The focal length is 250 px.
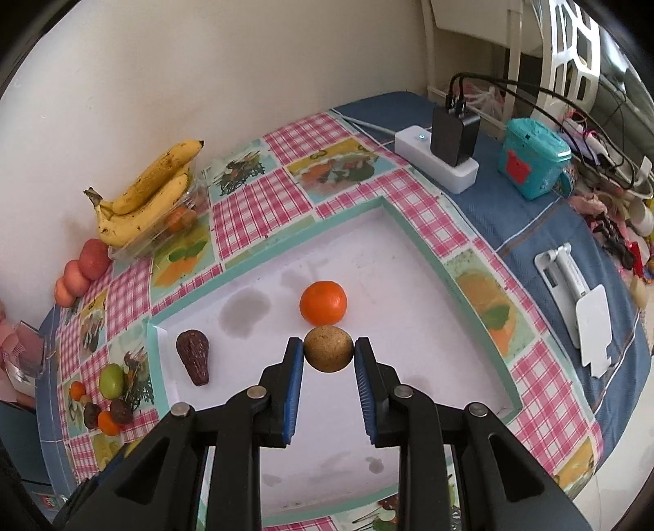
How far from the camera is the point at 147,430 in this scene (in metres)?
0.204

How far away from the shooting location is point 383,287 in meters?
0.223

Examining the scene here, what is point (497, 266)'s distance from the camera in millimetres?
210

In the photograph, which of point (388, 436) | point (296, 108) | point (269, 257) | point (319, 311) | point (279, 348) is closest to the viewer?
point (388, 436)

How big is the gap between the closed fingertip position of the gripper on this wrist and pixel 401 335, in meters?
0.095

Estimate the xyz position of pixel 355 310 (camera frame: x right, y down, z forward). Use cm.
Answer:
(2.6, 2.6, 21.9)

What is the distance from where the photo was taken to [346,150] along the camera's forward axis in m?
0.331

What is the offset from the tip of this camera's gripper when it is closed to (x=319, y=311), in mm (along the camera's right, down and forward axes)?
(-6, -13, 67)

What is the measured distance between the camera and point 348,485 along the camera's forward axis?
6.06 inches

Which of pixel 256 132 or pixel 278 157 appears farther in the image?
pixel 256 132

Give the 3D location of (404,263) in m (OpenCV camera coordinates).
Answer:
(0.074, -0.016, 0.228)

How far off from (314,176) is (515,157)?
0.873 feet

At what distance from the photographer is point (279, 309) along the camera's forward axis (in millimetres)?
235

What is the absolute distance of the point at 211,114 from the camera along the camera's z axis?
0.329 m

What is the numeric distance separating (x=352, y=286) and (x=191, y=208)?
245 millimetres

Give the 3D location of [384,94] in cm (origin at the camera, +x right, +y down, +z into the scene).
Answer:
(12.2, -39.0, 40.9)

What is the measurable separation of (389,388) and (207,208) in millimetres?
361

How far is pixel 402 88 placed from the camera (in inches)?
16.10

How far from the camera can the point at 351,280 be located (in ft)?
0.764

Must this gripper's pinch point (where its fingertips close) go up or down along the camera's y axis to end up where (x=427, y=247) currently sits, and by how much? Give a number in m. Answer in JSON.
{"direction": "up", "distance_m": 0.065}

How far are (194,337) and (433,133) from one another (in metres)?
0.333

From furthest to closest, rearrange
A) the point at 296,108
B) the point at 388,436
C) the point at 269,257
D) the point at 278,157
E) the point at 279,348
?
1. the point at 296,108
2. the point at 278,157
3. the point at 269,257
4. the point at 279,348
5. the point at 388,436

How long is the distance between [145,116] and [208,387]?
1.400 ft

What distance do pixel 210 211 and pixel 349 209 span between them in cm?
22.0

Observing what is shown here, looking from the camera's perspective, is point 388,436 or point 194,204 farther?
point 194,204

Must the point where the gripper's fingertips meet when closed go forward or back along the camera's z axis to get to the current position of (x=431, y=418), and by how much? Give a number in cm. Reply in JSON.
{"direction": "back", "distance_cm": 6.7}
